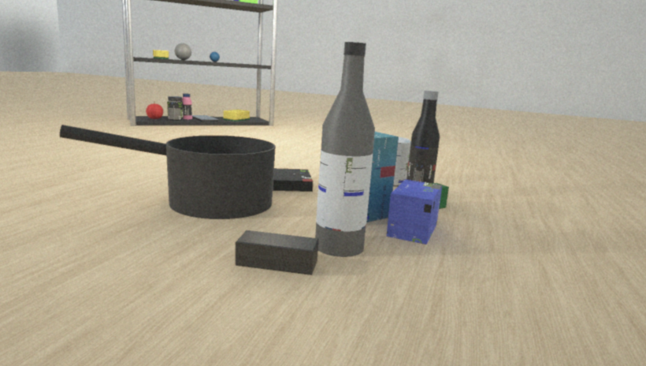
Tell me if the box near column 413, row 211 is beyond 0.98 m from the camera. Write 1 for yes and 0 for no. 0
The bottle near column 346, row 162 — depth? about 0.613 m
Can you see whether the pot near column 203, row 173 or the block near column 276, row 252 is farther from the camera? the pot
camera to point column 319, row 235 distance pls about 0.659 m
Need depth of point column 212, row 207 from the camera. about 0.760 m
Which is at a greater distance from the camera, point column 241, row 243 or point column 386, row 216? point column 386, row 216
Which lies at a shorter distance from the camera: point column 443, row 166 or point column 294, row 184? point column 294, row 184
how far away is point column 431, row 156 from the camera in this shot about 0.942 m
